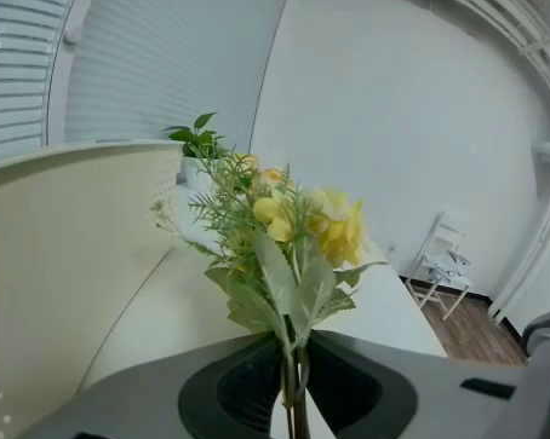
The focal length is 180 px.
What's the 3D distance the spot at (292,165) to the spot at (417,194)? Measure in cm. 105.9 cm.
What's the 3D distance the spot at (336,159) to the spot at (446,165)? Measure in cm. 96.8 cm.
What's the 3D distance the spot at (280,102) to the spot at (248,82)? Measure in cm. 33.7 cm.
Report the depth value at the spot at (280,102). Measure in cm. 114.6 cm.
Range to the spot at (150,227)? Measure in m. 0.169 m.
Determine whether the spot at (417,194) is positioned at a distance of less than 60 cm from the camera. No.
